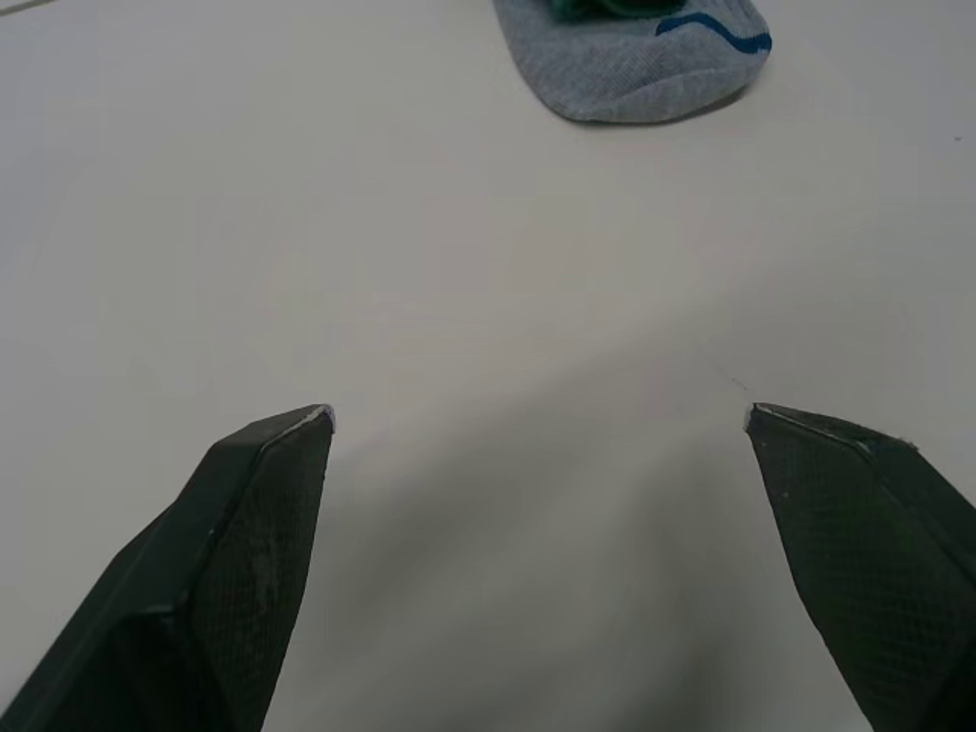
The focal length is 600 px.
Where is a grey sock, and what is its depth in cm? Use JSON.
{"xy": [607, 69], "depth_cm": 18.2}
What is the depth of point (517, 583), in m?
0.119
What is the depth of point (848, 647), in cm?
7.3
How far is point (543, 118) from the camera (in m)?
0.191
